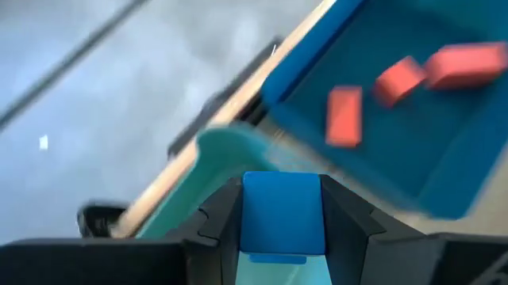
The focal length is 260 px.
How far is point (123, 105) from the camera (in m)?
1.283
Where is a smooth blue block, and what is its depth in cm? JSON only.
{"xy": [282, 226], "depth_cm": 8.8}
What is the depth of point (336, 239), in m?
0.077
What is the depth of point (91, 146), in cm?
123.0
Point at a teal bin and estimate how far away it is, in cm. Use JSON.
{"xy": [235, 149], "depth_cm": 23.7}
